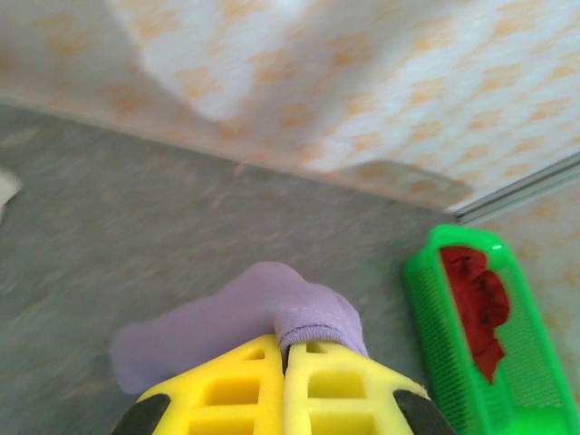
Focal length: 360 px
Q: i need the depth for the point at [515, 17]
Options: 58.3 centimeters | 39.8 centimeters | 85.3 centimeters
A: 39.8 centimeters
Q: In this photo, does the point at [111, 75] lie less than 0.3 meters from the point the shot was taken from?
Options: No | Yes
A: No
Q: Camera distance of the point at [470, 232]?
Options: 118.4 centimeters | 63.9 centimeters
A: 63.9 centimeters
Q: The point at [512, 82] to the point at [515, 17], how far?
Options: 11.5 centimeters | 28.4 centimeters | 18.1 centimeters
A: 11.5 centimeters
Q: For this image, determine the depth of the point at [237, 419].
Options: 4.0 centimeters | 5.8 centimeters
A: 5.8 centimeters
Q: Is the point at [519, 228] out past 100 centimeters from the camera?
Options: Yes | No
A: No
